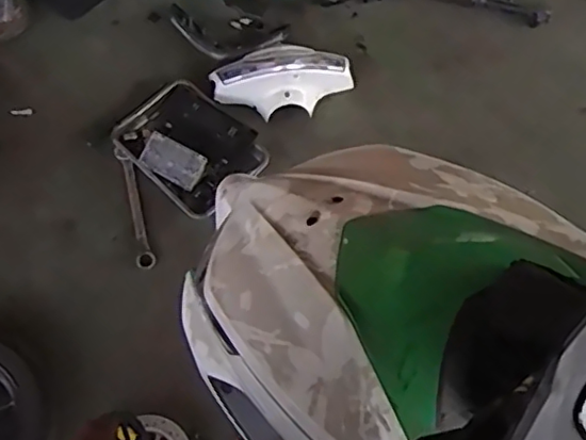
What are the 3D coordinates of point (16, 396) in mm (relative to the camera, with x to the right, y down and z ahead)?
(-659, 422, 1478)

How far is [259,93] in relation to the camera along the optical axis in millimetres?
1802

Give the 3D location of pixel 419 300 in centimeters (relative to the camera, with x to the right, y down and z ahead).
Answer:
(12.4, 7.9, 62.1)

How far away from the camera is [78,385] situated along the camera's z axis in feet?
4.89

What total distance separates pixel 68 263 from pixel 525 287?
1388mm

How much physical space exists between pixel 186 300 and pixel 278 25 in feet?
4.33

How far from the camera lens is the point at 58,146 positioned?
1835 millimetres

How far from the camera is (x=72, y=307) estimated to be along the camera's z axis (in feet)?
5.58

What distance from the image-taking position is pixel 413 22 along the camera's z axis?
2016 mm

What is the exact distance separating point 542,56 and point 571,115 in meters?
0.22

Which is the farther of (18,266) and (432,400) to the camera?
(18,266)

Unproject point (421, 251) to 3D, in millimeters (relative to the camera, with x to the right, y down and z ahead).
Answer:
(132, 33, 652)

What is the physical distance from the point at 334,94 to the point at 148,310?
828mm

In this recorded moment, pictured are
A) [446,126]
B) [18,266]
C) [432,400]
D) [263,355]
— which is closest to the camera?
[432,400]

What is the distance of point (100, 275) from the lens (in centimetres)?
170.9

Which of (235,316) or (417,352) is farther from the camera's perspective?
(235,316)

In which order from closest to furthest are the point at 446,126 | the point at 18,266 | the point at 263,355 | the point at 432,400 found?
the point at 432,400 < the point at 263,355 < the point at 18,266 < the point at 446,126

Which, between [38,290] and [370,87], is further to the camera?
[370,87]

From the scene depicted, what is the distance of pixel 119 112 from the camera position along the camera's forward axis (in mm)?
1887

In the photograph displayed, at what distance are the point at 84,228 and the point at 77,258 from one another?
87 millimetres

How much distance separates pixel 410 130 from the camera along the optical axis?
186.1cm

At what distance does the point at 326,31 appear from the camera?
1.96m

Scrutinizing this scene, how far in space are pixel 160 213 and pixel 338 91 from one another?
2.102 ft
